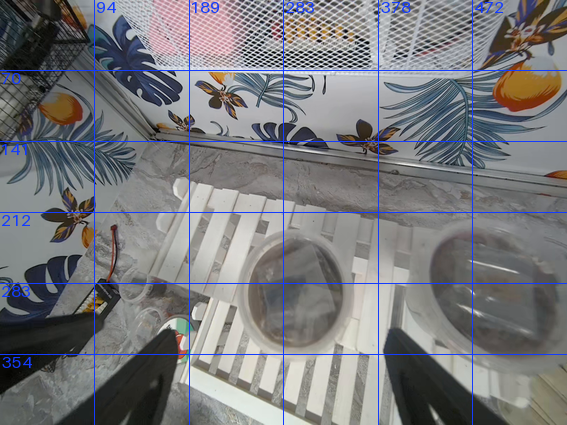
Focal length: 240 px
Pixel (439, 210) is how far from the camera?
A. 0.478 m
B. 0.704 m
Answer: A.
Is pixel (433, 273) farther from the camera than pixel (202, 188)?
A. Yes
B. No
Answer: B.
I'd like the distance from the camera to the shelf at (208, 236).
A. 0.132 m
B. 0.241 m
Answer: B.
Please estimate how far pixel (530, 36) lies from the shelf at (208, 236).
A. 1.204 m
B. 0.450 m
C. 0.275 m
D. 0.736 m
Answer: B.
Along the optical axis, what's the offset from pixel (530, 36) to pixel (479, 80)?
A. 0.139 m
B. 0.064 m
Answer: B.
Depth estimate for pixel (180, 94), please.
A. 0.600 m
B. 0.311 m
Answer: A.
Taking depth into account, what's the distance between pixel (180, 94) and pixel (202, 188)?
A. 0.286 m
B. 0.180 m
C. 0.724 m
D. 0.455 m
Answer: D.
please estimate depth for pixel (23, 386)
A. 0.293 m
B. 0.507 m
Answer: B.
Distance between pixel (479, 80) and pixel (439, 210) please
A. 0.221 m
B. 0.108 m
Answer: A.
